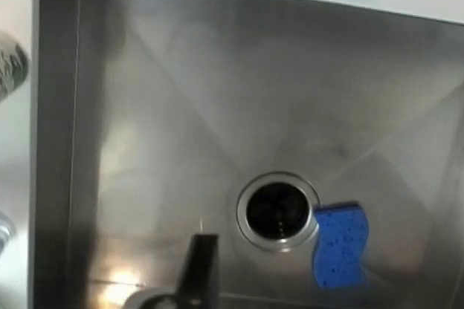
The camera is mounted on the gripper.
gripper opening for the blue sponge (centimeters)	6.9
camera depth of the steel sink (centimeters)	69.8
the blue sponge camera depth (centimeters)	76.0
longest extent of the blue sponge (centimeters)	12.2
